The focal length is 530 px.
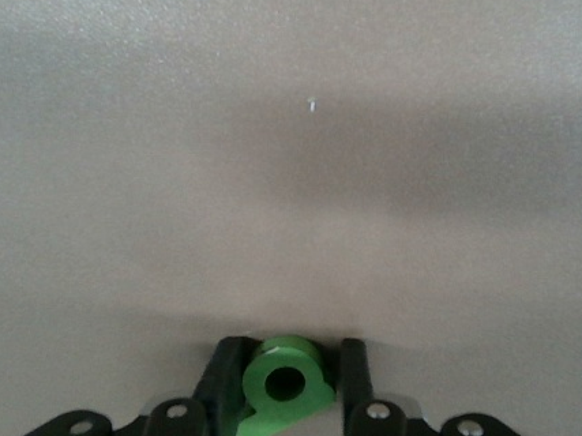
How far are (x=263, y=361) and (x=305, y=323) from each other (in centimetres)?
1.6

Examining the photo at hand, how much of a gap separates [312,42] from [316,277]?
0.065m

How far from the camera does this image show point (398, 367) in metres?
0.158

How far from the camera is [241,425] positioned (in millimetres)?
160

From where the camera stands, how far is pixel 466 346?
0.155 m

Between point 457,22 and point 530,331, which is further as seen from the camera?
point 530,331

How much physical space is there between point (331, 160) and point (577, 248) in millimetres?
74

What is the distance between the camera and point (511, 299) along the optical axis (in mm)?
150

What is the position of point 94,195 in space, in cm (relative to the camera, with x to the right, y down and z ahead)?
(-5.5, -0.6, 15.1)

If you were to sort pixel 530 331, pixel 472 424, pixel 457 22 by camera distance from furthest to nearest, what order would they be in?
1. pixel 530 331
2. pixel 457 22
3. pixel 472 424

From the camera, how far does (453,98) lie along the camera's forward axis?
136mm

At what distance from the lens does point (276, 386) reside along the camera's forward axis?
0.158 metres

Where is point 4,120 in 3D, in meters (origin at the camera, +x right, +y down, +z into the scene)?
(-0.078, -0.027, 0.147)

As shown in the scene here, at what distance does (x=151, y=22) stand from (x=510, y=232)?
112mm

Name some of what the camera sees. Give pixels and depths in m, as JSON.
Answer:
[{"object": "green letter", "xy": [281, 380], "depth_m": 0.159}]

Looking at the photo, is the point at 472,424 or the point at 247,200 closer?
the point at 472,424

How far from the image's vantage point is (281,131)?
142 millimetres

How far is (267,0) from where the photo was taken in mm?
133
